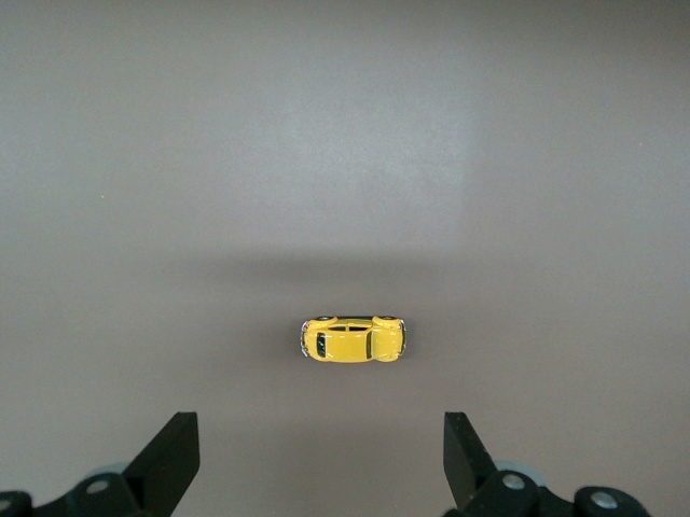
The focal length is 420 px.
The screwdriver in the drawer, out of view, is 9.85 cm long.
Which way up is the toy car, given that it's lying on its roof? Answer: It's not on its roof; the roof is visible.
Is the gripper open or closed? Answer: The gripper is open, with a wide gap between its two jaws.
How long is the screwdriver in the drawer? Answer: 9.85 cm
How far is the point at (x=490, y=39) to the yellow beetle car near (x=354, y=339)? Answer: It's about 33.6 cm.
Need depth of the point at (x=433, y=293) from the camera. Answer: The camera is 45.8 cm from the point at (x=433, y=293).
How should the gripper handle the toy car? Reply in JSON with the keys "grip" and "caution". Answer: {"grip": "Close the jaws gently on opposite sides of the body", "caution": "Avoid squeezing hard, and keep it from rolling away"}
